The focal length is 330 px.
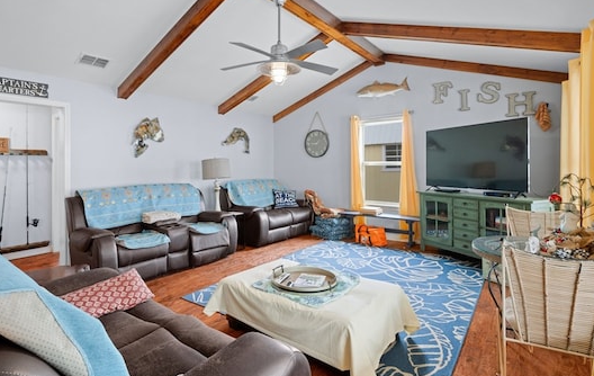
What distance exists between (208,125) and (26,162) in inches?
107

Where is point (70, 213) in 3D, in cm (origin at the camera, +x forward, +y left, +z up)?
(373, 264, -29)

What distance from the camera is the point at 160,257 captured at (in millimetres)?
3715

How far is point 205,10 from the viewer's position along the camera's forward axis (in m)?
3.21

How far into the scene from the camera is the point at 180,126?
5178mm

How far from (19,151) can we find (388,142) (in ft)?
18.7

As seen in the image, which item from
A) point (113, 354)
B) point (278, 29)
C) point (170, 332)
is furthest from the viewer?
point (278, 29)

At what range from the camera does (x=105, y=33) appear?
336 cm

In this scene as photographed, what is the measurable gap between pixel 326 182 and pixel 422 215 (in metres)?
2.06

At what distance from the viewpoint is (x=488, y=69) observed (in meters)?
4.44

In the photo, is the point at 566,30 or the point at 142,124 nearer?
the point at 566,30

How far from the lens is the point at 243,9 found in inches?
139

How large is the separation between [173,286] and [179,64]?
2.81 metres

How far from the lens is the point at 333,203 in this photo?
6.33 meters

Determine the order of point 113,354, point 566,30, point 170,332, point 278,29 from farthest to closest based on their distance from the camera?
point 278,29 > point 566,30 > point 170,332 > point 113,354

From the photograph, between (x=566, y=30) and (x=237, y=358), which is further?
(x=566, y=30)

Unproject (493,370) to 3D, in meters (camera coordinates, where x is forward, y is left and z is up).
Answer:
(2.11, -1.19, -1.11)

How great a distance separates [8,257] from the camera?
4450 mm

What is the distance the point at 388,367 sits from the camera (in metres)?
2.12

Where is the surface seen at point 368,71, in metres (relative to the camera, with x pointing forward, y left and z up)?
(5.74, -1.23, 2.02)

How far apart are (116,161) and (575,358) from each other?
16.5ft

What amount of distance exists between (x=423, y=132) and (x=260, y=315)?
4.12m
